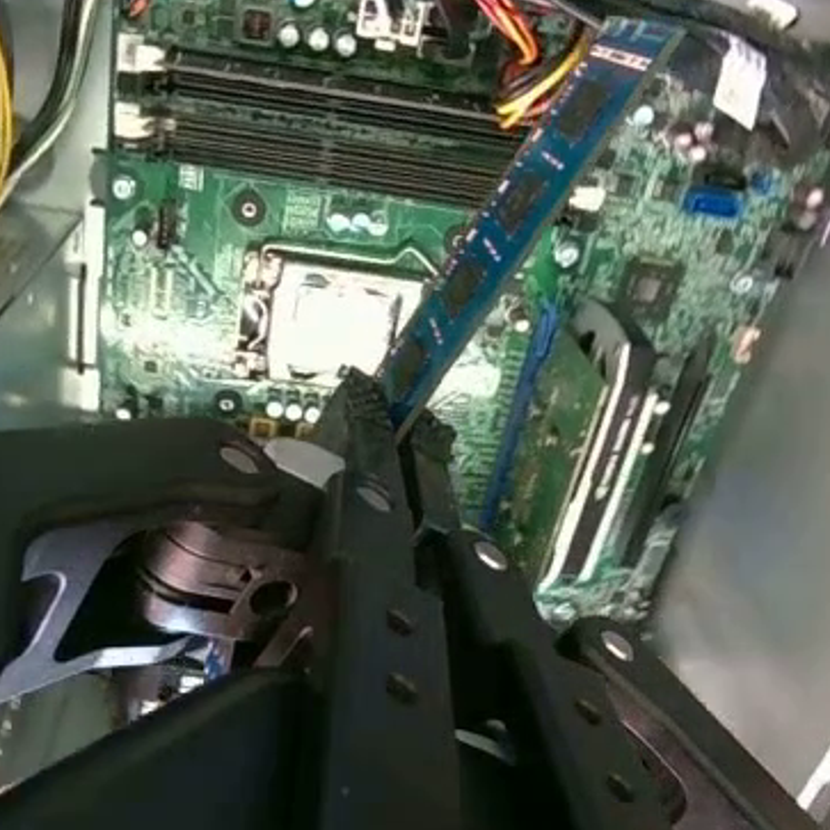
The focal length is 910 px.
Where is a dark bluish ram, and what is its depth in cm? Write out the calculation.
Location: (629, 51)
Edges: (389, 394), (650, 20)
Size in pixels = sqrt((650 - 389)^2 + (394 - 20)^2) = 456 px
Actual size ≈ 7.2 cm
Distance = focal length * actual size / size in pixels = 910 * 7.2 / 456 = 14.4 cm
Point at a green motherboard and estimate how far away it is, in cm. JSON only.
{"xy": [291, 200], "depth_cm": 31.2}
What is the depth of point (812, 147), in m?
0.256
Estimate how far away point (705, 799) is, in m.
0.100
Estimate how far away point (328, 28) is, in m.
0.279
